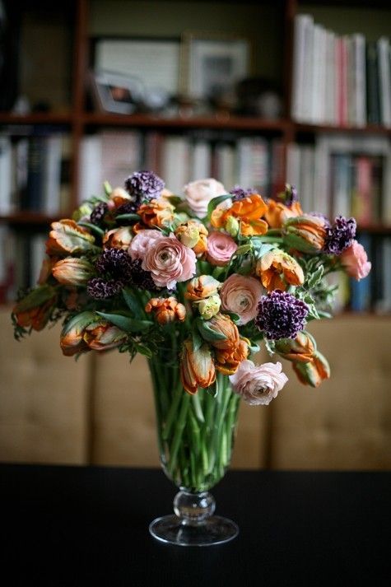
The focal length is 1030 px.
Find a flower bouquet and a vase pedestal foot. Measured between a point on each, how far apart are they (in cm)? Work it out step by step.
Flower bouquet: at (193, 313), depth ≈ 127.5 cm
Vase pedestal foot: at (193, 532), depth ≈ 135.4 cm
Difference in the image plane ≈ 29.1 cm
Depth difference = 135.4 - 127.5 = 7.9 cm
Distance = sqrt(difference in the image plane^2 + depth difference^2) = sqrt(29.1^2 + 7.9^2) = 30.2 cm
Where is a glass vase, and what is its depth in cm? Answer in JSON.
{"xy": [193, 454], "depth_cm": 134.9}
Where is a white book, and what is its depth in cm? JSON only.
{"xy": [300, 65], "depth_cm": 241.9}
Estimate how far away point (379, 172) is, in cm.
252.1
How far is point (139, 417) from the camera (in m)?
2.178
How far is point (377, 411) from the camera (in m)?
2.177
